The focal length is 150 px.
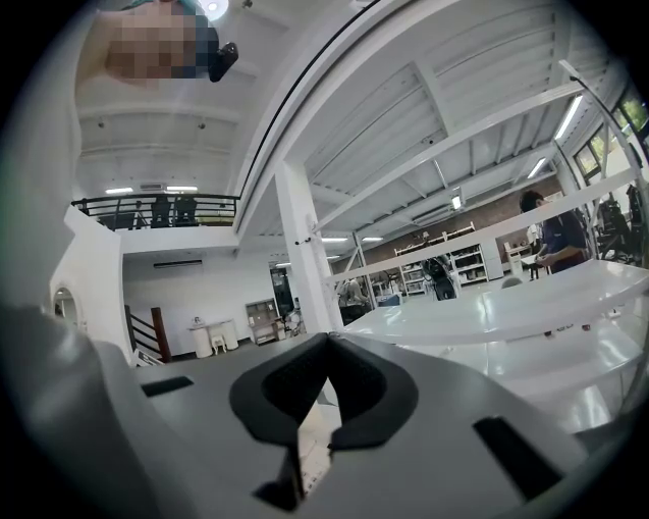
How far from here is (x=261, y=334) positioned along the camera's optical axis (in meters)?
3.892

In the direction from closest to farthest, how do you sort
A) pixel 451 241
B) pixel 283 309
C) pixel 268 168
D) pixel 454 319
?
pixel 451 241, pixel 454 319, pixel 268 168, pixel 283 309

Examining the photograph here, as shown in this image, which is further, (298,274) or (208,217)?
(208,217)

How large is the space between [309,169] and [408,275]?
5077mm

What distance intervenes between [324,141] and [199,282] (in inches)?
168.17

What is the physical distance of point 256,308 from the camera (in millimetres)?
4110

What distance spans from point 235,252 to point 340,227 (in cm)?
378.1

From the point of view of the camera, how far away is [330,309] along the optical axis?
1.181m

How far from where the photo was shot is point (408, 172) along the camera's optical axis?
0.633 metres

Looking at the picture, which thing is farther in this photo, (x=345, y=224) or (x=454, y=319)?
(x=345, y=224)

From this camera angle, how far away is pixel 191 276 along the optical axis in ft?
10.820

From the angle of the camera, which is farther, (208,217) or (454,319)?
(208,217)

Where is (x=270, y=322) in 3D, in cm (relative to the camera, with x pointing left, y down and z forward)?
(155.4, 181.4, 412.6)

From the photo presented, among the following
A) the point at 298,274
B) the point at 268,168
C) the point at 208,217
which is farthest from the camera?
the point at 208,217

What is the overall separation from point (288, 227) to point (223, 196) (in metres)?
3.442

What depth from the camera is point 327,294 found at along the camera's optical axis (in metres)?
1.190

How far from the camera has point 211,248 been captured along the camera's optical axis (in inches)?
114.10

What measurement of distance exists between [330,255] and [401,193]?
4.126m

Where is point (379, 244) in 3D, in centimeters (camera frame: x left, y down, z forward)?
(-199.4, -55.5, 538.0)

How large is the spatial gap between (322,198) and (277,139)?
122.0 centimetres

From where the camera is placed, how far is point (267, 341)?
12.874 ft

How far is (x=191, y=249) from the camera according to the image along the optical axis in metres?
2.645

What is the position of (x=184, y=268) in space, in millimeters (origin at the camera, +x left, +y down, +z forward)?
(3645, 241, 3237)
